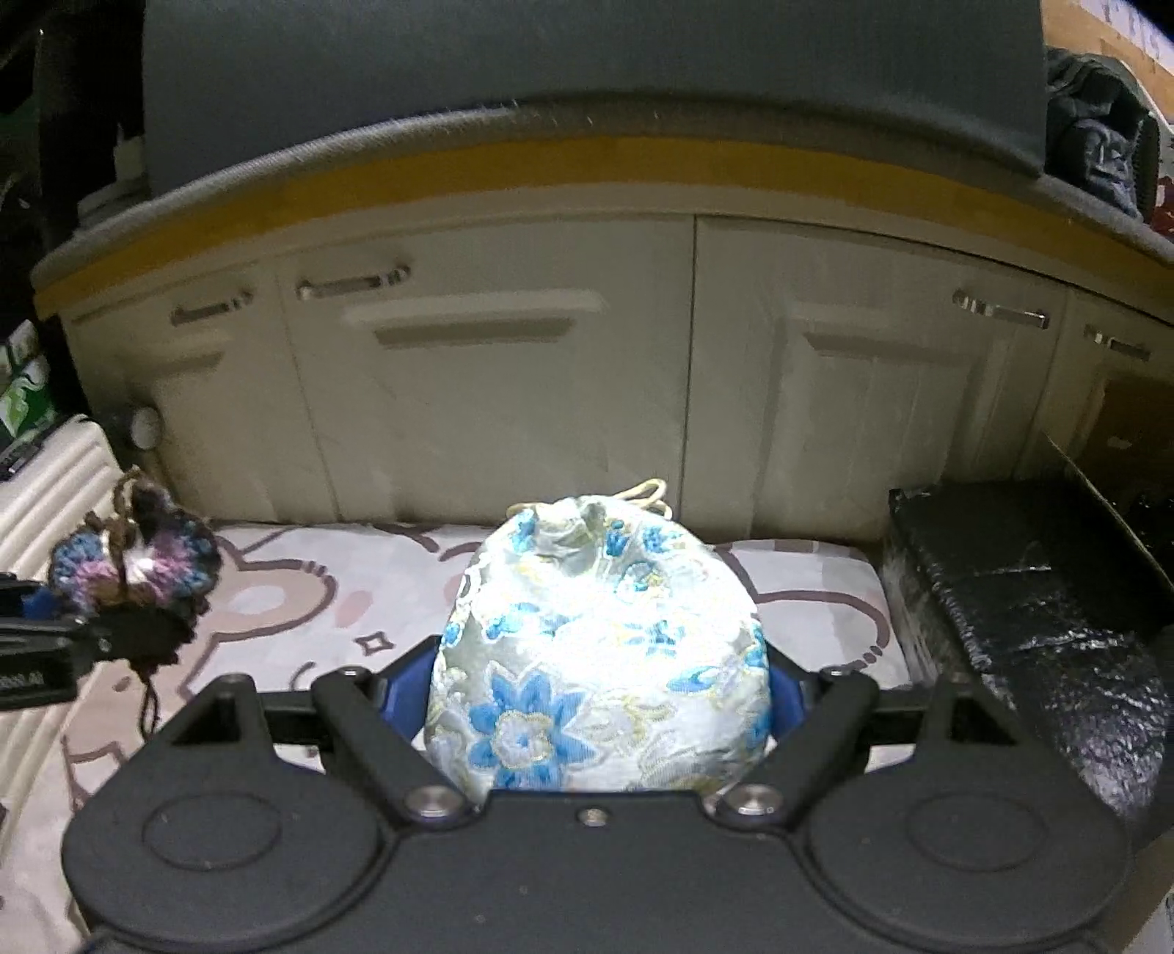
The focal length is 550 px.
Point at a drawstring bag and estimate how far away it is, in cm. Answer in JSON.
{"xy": [598, 654], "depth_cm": 10.4}
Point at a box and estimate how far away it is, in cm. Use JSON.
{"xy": [1027, 610], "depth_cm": 29.7}
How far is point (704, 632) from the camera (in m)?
0.109
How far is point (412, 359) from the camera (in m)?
0.417
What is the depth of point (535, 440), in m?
0.456
